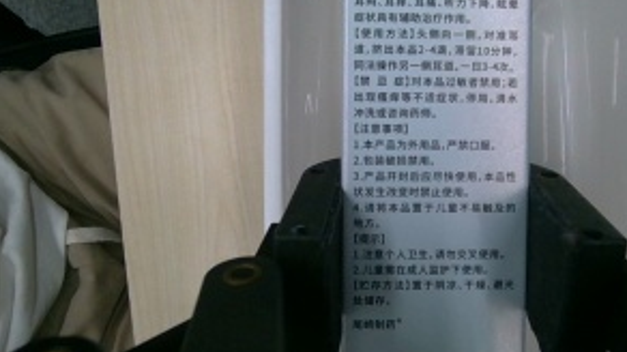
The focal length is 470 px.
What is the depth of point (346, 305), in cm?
9.1
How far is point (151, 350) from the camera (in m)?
0.07
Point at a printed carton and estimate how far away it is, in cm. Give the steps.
Location: (432, 65)
Edges: (342, 160), (526, 161)
Size in pixels = √((526 - 342)² + (161 - 160)²) = 184 px
Real size ≈ 3.7 cm
Distance = focal length × real size / size in pixels = 470 × 3.7 / 184 = 9.5 cm
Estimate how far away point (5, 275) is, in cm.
34.4
